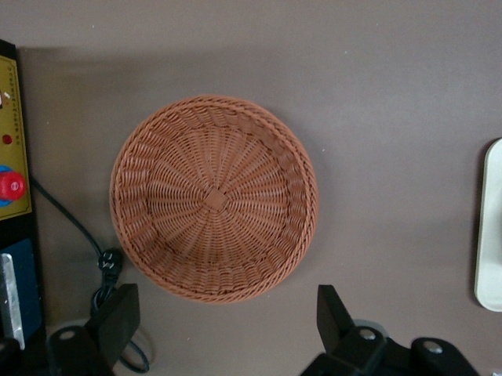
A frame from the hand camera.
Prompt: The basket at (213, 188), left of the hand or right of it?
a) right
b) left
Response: b

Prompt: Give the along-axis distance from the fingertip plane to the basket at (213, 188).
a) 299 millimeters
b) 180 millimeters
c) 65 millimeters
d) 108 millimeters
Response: a

